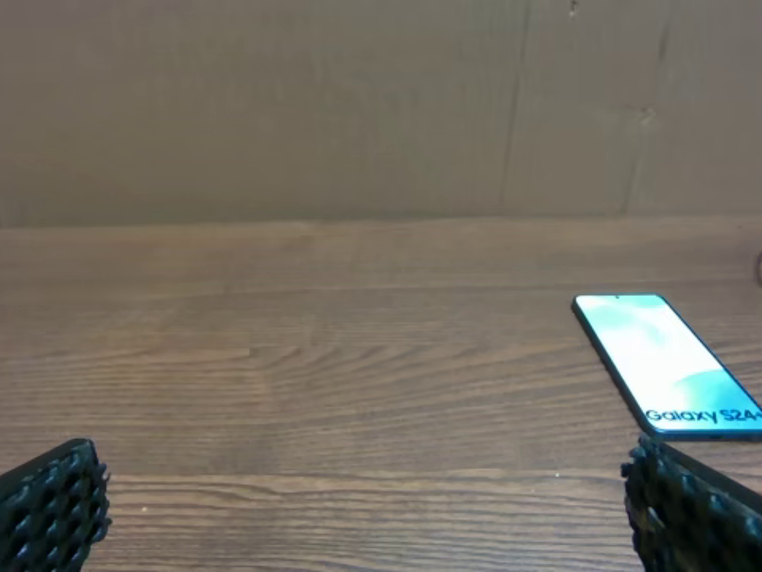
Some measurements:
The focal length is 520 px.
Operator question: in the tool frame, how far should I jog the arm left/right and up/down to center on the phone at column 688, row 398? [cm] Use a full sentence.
To line the gripper up with the phone at column 688, row 398 in its own frame, it should move 21.7cm to the right and 13.8cm down.
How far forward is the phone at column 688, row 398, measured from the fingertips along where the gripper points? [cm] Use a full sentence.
Projected onto the approach axis, the distance from the fingertips to the phone at column 688, row 398 comes to 19.6cm.
